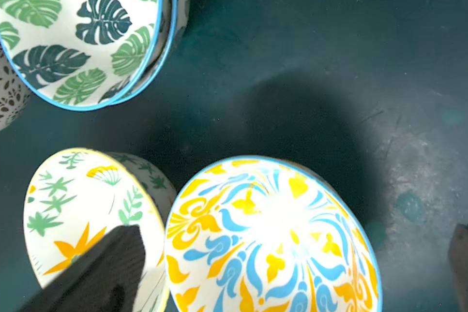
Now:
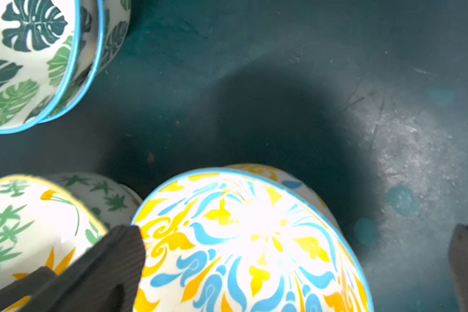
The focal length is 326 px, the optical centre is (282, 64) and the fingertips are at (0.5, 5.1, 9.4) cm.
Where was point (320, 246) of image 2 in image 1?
[333, 241]
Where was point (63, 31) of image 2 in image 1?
[127, 29]
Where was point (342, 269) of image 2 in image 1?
[354, 261]
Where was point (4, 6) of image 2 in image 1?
[79, 4]
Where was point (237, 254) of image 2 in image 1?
[258, 242]
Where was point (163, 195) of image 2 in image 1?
[207, 176]
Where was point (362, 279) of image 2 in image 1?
[374, 265]
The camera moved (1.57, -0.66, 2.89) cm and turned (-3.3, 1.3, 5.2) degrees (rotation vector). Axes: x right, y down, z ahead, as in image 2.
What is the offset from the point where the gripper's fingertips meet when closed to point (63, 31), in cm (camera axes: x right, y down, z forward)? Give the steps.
Same point in image 1: (127, 29)
Lens distortion: small
Corrected for the turn = (127, 29) rotated by (3.3, -1.3, -5.2) degrees = (113, 24)
Shift in x = 113 - 63 = 50 px
Pixels from centre = 113 - 282 = -169 px
Depth = (focal length * move right - pixels from centre * move ahead) / shift = (326 * 1.57 - (-169) * 2.89) / 50 = (511.82 - (-488.41)) / 50 = 1000.23 / 50 = 20.0 cm
Right of the camera = (x - centre x) * depth / focal length = (63 - 282) * 20.0 / 326 = -13.4 cm
Down from the camera = (y - centre y) * depth / focal length = (31 - 64) * 20.0 / 326 = -2.0 cm
From the fingertips = (right, down, depth) - fingertips = (-13.4, -2.0, 20.0) - (0.5, 5.1, 9.4) = (-13.9, -7.1, 10.6) cm
Would closing now pinch that exact spot? no
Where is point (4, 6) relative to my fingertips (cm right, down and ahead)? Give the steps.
Same point in image 1: (79, 4)
Lens distortion: small
Corrected for the turn = (79, 4) rotated by (3.3, -1.3, -5.2) degrees = (61, 3)
Shift in x = 61 - 4 = 57 px
Pixels from centre = 61 - 282 = -221 px
Depth = (focal length * move right - pixels from centre * move ahead) / shift = (326 * 1.57 - (-221) * 2.89) / 57 = (511.82 - (-638.69)) / 57 = 1150.51 / 57 = 20.2 cm
Right of the camera: about -17.3 cm
Down from the camera: about -3.4 cm
From the fingertips = (right, down, depth) - fingertips = (-17.3, -3.4, 20.2) - (0.5, 5.1, 9.4) = (-17.8, -8.5, 10.8) cm
Would closing now pinch that exact spot? no
